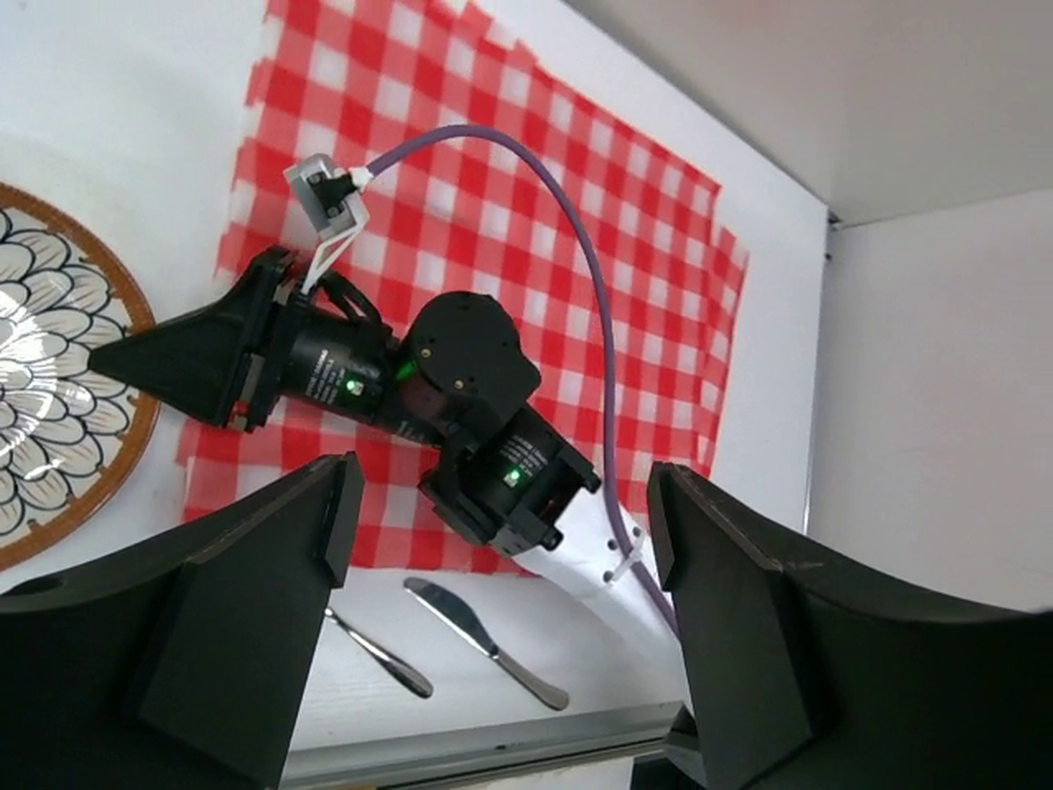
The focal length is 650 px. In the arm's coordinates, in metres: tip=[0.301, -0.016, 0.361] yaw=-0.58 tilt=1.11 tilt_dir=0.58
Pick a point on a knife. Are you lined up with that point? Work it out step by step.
Knife: pixel (454, 613)
Spot straight below the gripper: (190, 458)
Gap right in the picture ~ 0.214 m
Gap up in the picture ~ -0.128 m
Picture right, in the arm's axes = (cos(yaw), sin(yaw)) = (cos(-0.58), sin(-0.58)) = (0.836, -0.548)
Picture up, in the arm's axes = (-sin(yaw), cos(yaw)) = (0.548, 0.836)
Move = gap right * picture right + gap up * picture up = 0.214 * (0.836, -0.548) + (-0.128) * (0.548, 0.836) = (0.109, -0.224) m
New position = tip + move = (0.301, -0.016) + (0.109, -0.224) = (0.410, -0.240) m
Distance to move = sqrt(0.109**2 + (-0.224)**2) = 0.249 m
Lined up (within 0.02 m)? 0.249 >= 0.02, so no
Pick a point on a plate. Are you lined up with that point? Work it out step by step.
Plate: pixel (74, 427)
Spot straight below the gripper: (190, 458)
Gap right in the picture ~ -0.063 m
Gap up in the picture ~ 0.017 m
Picture right, in the arm's axes = (cos(yaw), sin(yaw)) = (cos(-0.58), sin(-0.58)) = (0.836, -0.548)
Picture up, in the arm's axes = (-sin(yaw), cos(yaw)) = (0.548, 0.836)
Move = gap right * picture right + gap up * picture up = -0.063 * (0.836, -0.548) + 0.017 * (0.548, 0.836) = (-0.043, 0.049) m
New position = tip + move = (0.301, -0.016) + (-0.043, 0.049) = (0.258, 0.033) m
Distance to move = sqrt((-0.043)**2 + 0.049**2) = 0.065 m
Lined up (within 0.02 m)? 0.065 >= 0.02, so no
